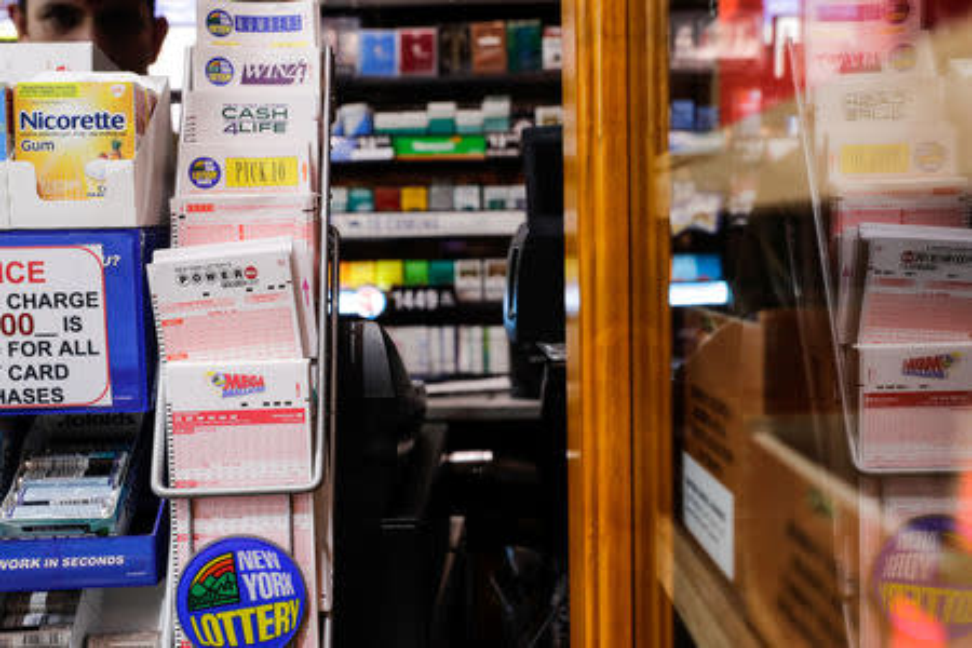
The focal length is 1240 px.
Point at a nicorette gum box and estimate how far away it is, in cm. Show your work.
Position in the image: (76, 132)
Edges: (16, 158), (145, 100)
Apparent size = √((145 - 16)² + (158 - 100)²) = 141 px
Actual size ≈ 8.4 cm
Depth = focal length × actual size / apparent size = 1240 × 8.4 / 141 = 73.9 cm
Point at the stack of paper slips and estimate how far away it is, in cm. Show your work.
Position in the image: (230, 303)
Edges: (152, 297), (312, 312)
Apparent size = √((312 - 152)² + (312 - 297)²) = 161 px
Actual size ≈ 9.1 cm
Depth = focal length × actual size / apparent size = 1240 × 9.1 / 161 = 70.1 cm
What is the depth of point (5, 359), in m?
0.730
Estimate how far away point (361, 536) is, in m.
0.824
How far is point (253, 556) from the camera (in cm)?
71.1
